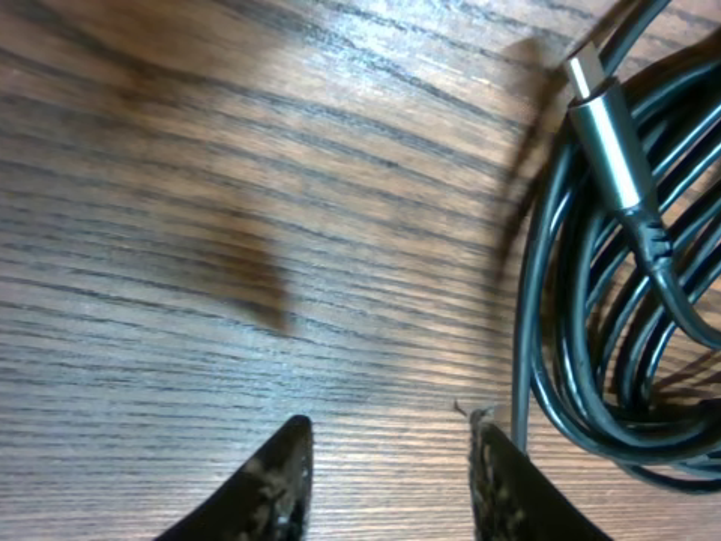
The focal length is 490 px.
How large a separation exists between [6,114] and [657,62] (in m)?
0.115

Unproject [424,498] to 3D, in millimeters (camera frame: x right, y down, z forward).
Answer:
(20, 72, 153)

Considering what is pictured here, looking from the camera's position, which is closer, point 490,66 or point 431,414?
point 490,66

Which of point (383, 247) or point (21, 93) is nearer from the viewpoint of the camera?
point (21, 93)

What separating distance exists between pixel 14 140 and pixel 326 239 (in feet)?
0.172

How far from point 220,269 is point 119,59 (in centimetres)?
3.9

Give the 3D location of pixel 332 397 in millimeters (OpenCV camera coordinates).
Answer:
(-7, 31, 122)

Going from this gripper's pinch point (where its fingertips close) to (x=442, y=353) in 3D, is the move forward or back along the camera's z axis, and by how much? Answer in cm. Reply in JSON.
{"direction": "forward", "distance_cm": 2.7}

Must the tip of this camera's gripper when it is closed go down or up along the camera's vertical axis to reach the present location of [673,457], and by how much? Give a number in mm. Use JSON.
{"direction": "down", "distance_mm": 20}

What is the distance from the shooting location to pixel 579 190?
0.097 meters

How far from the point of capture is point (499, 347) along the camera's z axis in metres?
0.125

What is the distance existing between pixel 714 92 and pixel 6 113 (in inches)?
4.83

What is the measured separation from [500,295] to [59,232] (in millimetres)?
91

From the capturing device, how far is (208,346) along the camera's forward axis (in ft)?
0.348

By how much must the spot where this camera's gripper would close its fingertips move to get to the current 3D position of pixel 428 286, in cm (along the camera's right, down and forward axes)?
(0.9, -3.0, 1.5)

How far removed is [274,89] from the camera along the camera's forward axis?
0.271ft

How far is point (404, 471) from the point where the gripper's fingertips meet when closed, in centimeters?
5.5

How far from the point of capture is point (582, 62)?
7.7 cm

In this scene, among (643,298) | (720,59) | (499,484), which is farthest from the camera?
(643,298)

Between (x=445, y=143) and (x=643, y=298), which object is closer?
(x=445, y=143)

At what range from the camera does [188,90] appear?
0.080m

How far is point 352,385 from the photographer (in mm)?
121

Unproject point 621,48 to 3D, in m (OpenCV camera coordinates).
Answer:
(0.049, -0.042, 0.088)

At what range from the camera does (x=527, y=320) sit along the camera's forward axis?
0.106 metres

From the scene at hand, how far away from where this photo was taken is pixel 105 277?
94 mm

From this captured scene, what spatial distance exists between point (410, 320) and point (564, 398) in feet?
0.161

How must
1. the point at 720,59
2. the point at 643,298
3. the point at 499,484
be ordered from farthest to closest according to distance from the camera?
1. the point at 643,298
2. the point at 720,59
3. the point at 499,484
